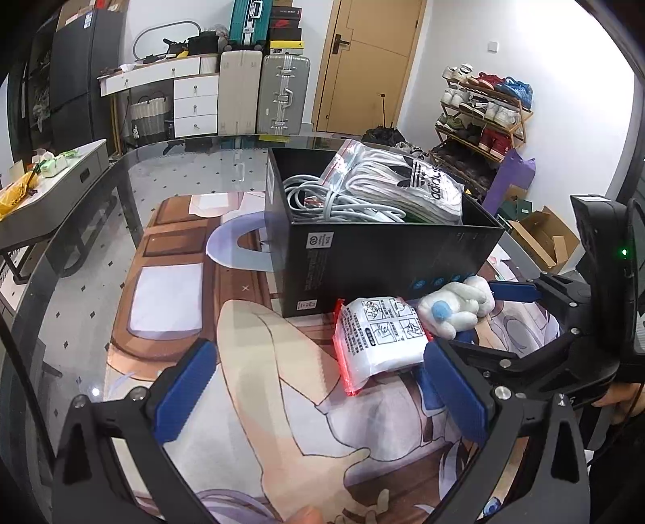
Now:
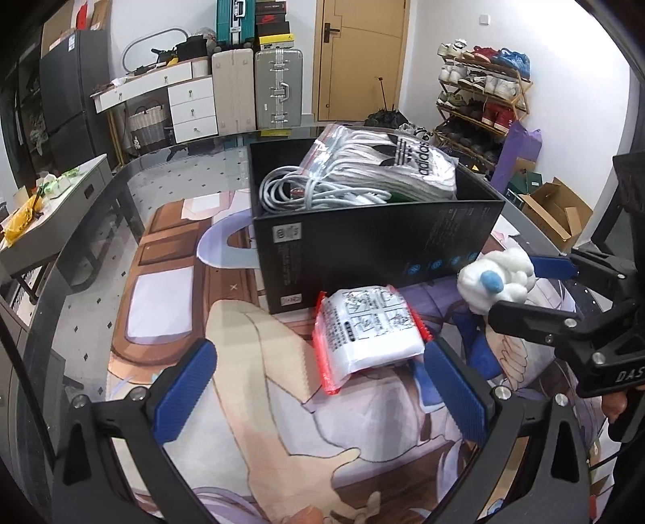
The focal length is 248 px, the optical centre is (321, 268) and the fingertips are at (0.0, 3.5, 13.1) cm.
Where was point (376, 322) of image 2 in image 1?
[393, 329]
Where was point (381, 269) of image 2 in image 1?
[391, 281]
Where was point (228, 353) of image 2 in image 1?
[240, 354]
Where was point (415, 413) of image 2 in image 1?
[418, 416]
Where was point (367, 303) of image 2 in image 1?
[383, 312]
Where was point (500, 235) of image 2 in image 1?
[493, 259]
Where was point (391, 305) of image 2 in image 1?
[404, 315]
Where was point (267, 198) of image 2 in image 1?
[288, 204]
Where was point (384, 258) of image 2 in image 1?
[395, 272]
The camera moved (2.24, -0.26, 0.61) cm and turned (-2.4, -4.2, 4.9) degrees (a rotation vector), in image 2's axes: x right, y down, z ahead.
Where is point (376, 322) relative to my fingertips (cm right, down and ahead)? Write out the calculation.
In image 1: (393, 329)
Lens distortion: small
Corrected for the turn = (393, 329) rotated by (2.4, 4.2, -4.9) degrees = (417, 312)
Shift in x = 417 - 376 = 41 px
Pixels from centre = 417 - 321 = 96 px
Depth = (focal length * move right - pixels from centre * move ahead) / shift = (248 * 2.24 - 96 * 0.61) / 41 = (555.52 - 58.56) / 41 = 496.96 / 41 = 12.1 cm
Right of the camera = (x - centre x) * depth / focal length = (376 - 321) * 12.1 / 248 = 2.7 cm
Down from the camera = (y - centre y) * depth / focal length = (322 - 268) * 12.1 / 248 = 2.6 cm
From the fingertips = (right, down, depth) - fingertips = (2.7, 2.6, 12.1) - (0.0, 3.5, 13.1) = (2.7, -0.9, -1.0) cm
Between the fingers? maybe
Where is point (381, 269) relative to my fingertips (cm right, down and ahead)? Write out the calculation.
In image 1: (391, 281)
Lens distortion: small
Corrected for the turn = (391, 281) rotated by (2.4, 4.2, -4.9) degrees = (411, 264)
Shift in x = 411 - 381 = 30 px
Pixels from centre = 411 - 321 = 90 px
Depth = (focal length * move right - pixels from centre * move ahead) / shift = (248 * 2.24 - 90 * 0.61) / 30 = (555.52 - 54.9) / 30 = 500.62 / 30 = 16.7 cm
Right of the camera = (x - centre x) * depth / focal length = (381 - 321) * 16.7 / 248 = 4.0 cm
Down from the camera = (y - centre y) * depth / focal length = (269 - 268) * 16.7 / 248 = 0.1 cm
From the fingertips = (right, down, depth) - fingertips = (4.0, 0.1, 16.7) - (0.0, 3.5, 13.1) = (4.0, -3.4, 3.6) cm
Between the fingers? no
